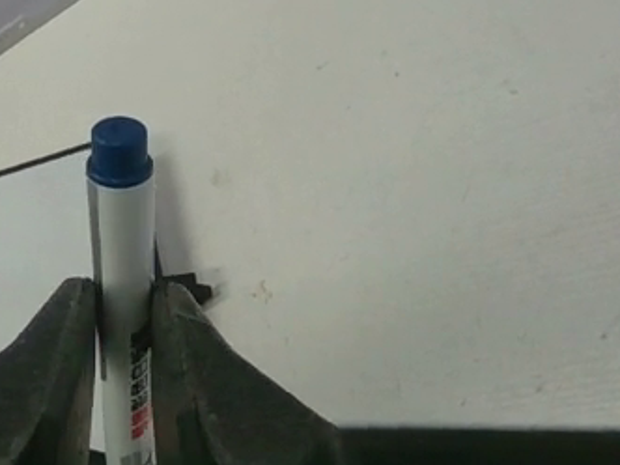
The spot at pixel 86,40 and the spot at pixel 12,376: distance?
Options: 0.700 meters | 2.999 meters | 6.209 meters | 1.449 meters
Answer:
0.700 meters
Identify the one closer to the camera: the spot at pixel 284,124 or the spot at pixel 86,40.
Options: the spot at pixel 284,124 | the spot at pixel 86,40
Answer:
the spot at pixel 284,124
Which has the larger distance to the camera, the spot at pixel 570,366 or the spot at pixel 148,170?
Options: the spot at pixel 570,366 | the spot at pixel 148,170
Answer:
the spot at pixel 570,366
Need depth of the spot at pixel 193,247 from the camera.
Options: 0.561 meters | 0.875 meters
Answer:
0.561 meters
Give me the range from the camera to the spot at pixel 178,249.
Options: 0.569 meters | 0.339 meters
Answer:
0.569 meters
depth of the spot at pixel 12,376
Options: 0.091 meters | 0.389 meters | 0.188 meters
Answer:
0.091 meters
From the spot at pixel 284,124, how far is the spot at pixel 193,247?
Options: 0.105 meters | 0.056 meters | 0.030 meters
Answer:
0.105 meters
